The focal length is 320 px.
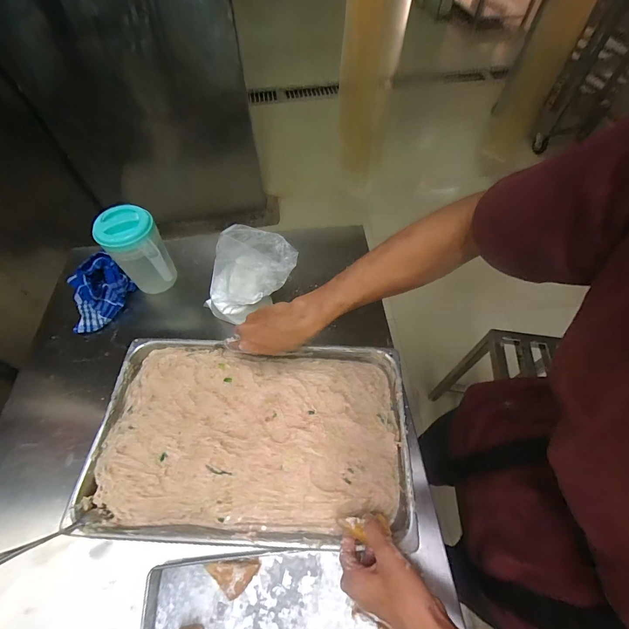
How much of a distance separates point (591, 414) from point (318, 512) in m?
0.38

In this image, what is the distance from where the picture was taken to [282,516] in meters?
0.48

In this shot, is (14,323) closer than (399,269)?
No

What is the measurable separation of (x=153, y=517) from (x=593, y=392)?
585 mm

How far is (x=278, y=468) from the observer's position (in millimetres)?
504

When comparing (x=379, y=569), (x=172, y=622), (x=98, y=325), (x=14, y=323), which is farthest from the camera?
(x=14, y=323)

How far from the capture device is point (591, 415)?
28.6 centimetres

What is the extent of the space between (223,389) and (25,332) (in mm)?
1155

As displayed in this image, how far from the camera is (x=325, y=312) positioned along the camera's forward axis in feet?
1.48

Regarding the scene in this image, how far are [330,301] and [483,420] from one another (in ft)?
0.95

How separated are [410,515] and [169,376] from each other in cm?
46.9

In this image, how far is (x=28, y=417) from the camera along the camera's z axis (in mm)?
1248

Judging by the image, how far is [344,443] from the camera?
524 mm

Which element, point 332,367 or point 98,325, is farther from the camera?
point 98,325

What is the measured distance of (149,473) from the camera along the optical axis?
509 millimetres

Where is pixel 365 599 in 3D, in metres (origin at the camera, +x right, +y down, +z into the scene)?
(0.059, 0.326, 0.367)

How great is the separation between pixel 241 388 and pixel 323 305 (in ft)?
0.80

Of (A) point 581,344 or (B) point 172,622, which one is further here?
(B) point 172,622

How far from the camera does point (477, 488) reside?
473 millimetres

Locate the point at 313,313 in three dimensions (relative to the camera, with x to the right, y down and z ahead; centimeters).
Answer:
(-0.1, -0.1, 45.8)

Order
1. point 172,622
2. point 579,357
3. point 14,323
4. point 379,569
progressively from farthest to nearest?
point 14,323, point 172,622, point 379,569, point 579,357

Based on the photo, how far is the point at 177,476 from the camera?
1.679 feet

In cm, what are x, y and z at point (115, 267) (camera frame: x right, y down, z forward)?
(-47.0, -11.1, 75.9)
